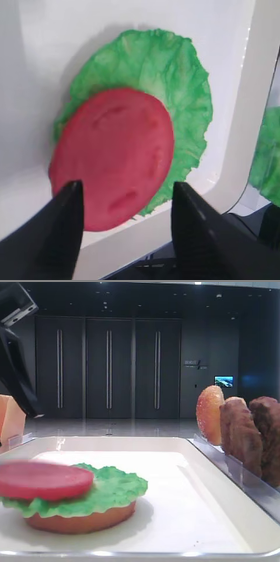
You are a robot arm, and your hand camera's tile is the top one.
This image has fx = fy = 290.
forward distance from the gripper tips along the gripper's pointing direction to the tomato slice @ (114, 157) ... 2.6 centimeters
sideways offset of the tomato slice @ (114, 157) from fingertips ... left 0.7 centimeters
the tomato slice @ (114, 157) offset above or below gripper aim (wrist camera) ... up 0.4 centimeters
